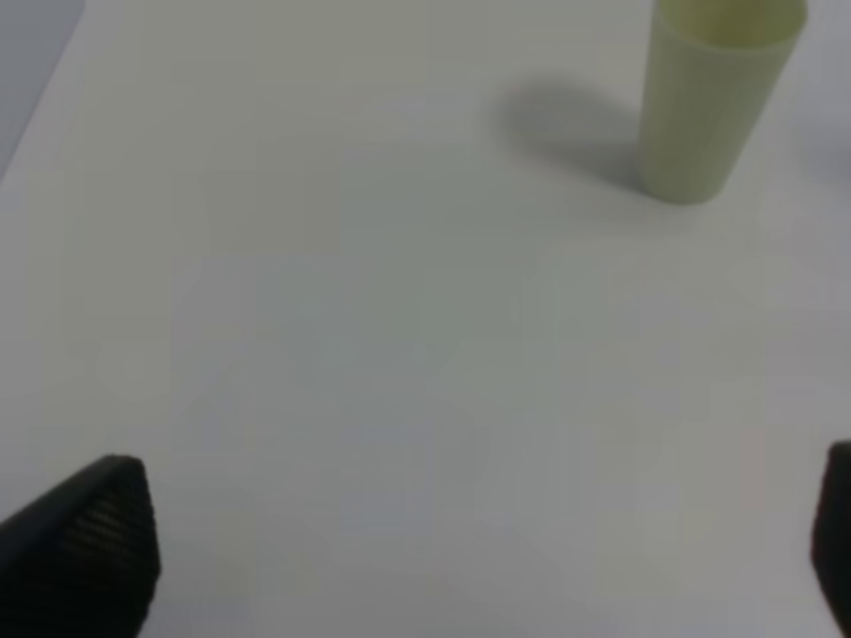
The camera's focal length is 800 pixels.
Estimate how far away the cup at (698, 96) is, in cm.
38.0
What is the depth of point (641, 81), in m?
0.532
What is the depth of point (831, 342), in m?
0.404
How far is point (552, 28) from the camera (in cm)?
57.2
